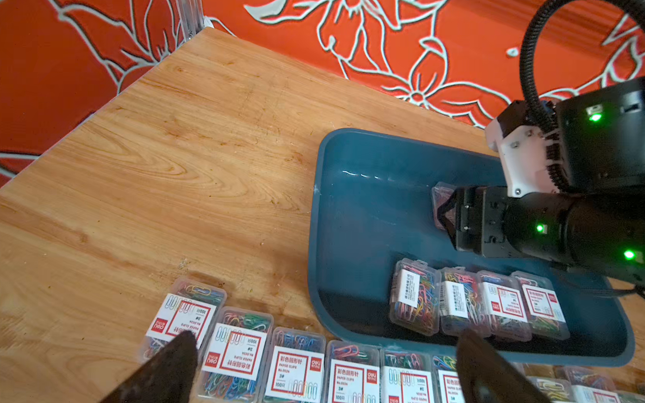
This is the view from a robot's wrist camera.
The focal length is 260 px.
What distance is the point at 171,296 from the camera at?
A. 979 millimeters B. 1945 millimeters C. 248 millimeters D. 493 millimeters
C.

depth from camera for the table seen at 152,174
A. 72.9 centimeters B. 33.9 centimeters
B.

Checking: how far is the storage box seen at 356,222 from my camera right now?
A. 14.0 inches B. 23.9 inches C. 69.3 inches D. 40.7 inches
A.

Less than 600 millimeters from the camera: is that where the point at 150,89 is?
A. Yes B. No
A.

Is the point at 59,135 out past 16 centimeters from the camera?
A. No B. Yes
B.

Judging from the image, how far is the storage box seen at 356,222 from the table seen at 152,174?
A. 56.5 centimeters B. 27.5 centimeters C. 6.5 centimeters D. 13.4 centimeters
B.

